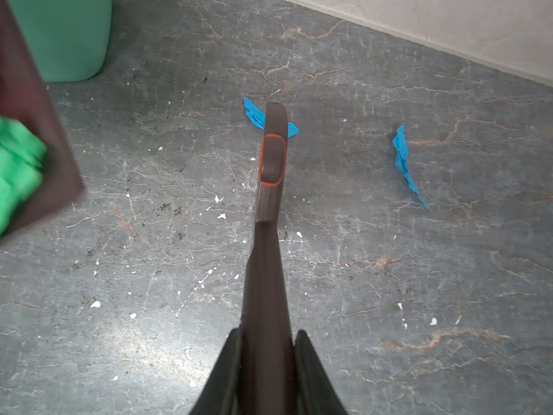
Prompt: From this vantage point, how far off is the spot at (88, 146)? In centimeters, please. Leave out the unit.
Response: 33.3

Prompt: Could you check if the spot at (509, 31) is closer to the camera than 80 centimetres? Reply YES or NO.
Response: YES

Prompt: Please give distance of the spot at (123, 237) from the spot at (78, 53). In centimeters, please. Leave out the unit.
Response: 24.9

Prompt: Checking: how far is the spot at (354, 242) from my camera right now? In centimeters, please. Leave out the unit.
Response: 32.9

